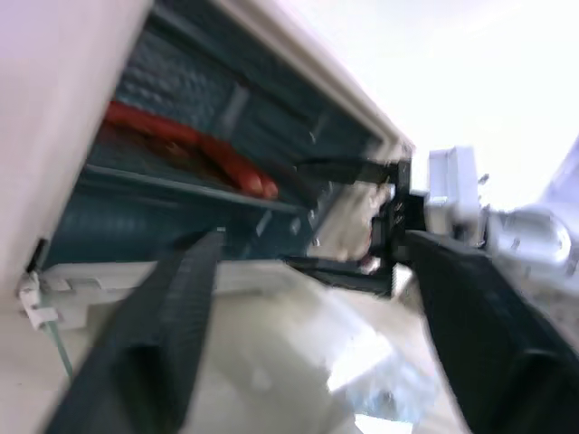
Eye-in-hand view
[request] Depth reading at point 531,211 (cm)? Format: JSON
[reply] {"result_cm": 24.6}
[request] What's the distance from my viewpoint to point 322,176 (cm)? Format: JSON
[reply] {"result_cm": 33.6}
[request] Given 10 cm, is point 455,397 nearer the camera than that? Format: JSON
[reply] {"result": true}
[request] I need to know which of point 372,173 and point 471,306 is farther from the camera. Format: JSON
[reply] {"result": "point 372,173"}
